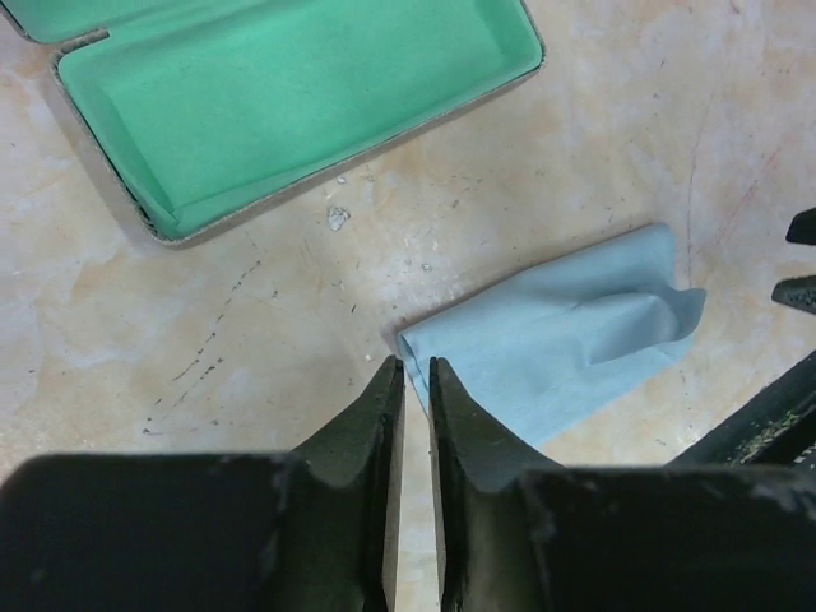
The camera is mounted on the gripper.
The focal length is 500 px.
Input: Tell me if the light blue cleaning cloth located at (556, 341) is further right than the fingers. Write 1 for yes and 0 for no.
Output: 1
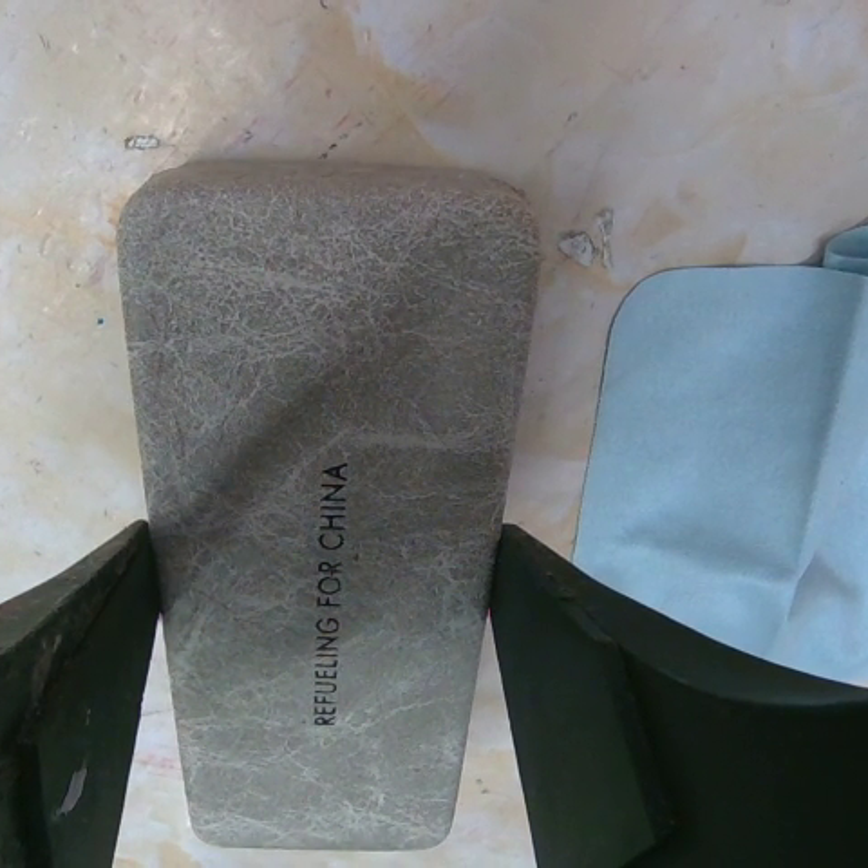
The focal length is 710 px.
Input: Tell me if the light blue cleaning cloth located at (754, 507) is further right than the fingers. Write 1 for yes and 0 for no.
Output: 1
